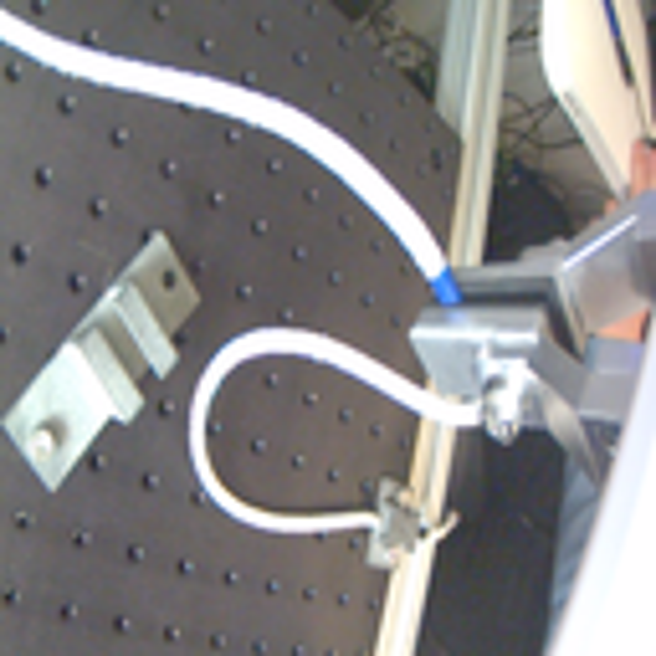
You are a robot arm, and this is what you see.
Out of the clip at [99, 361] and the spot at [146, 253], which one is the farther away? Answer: The spot at [146, 253].
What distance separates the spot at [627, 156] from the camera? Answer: 0.570 metres.
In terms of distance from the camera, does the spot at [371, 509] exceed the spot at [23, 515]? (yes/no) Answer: Yes.
